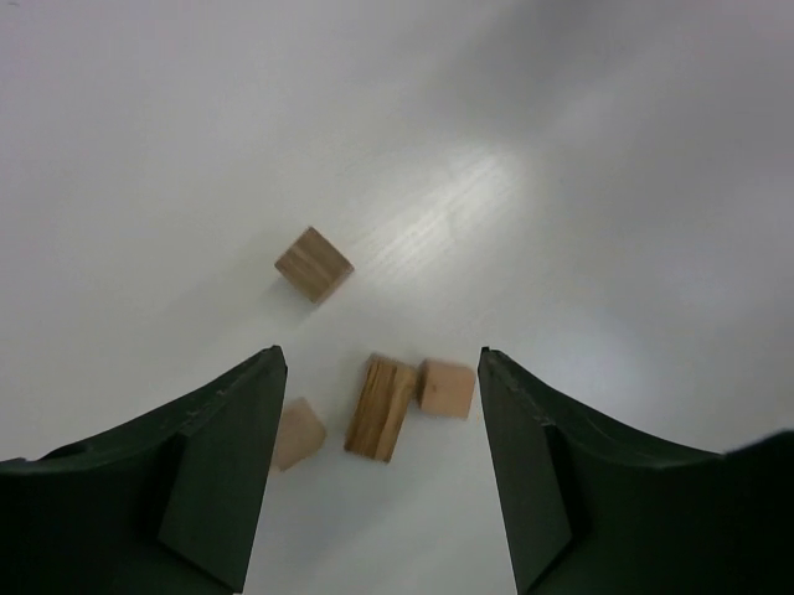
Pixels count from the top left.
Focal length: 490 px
### How far are the pincers' tips from the cube at (444,383)? Use centimetres. Reply in plain English.
Straight-line range from the fingertips to the cube at (444,383): 15.2 cm.

### How far is the wood block at (313,265) in front of your fingers, counting only the direction they point? Use centimetres. Reply in plain English.
To be level with the wood block at (313,265), the gripper must still advance 9.8 cm.

### How far apart sideways are the gripper tips and the wood block at (313,265), and in what direction? Use centimetres. Reply in plain English.
With respect to the gripper tips, the lateral displacement of the wood block at (313,265) is 3.9 cm to the left.

